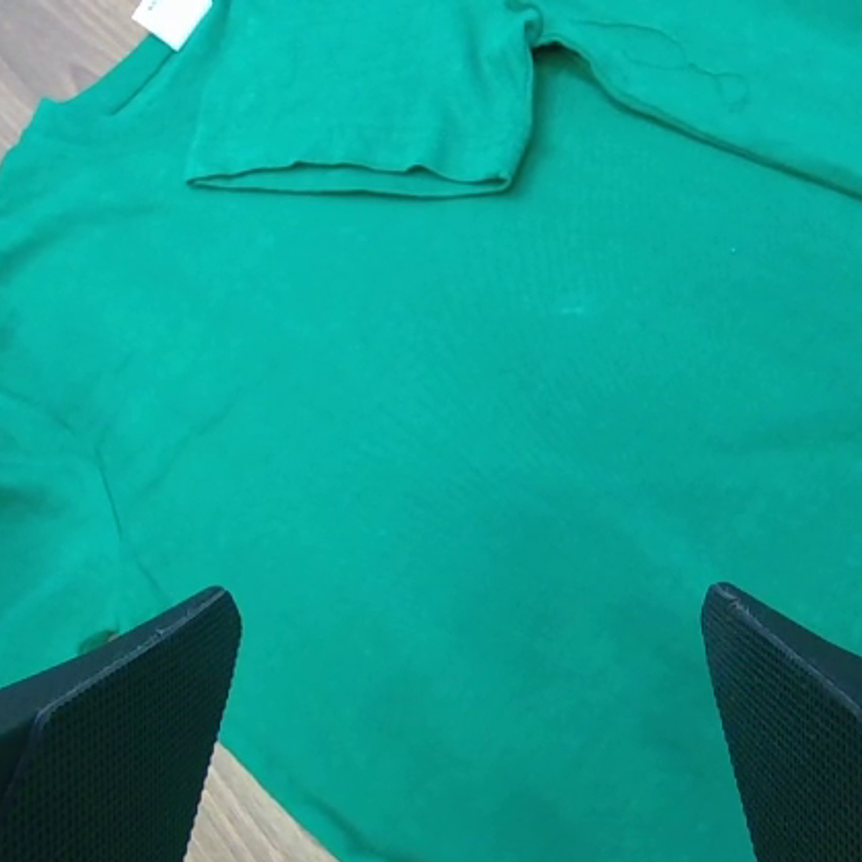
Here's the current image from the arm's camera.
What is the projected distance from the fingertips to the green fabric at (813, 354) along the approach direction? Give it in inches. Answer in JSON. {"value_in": 5.1}
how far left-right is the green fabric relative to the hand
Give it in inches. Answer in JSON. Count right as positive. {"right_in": 4.5}
